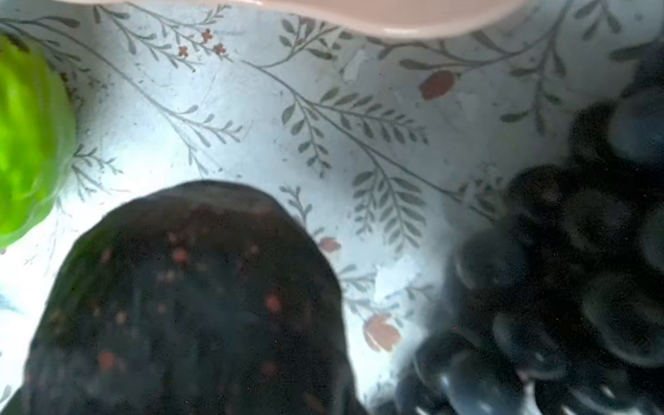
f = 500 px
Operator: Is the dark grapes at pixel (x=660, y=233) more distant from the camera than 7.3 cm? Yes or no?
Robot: Yes
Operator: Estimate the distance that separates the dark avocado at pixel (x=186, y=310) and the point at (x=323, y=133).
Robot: 11.2 cm
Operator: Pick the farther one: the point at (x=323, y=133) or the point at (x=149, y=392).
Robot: The point at (x=323, y=133)
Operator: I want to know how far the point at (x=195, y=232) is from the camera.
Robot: 7.5 cm
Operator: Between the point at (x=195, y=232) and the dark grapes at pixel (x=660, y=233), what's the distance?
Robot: 9.7 cm
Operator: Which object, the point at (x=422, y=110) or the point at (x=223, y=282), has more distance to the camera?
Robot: The point at (x=422, y=110)
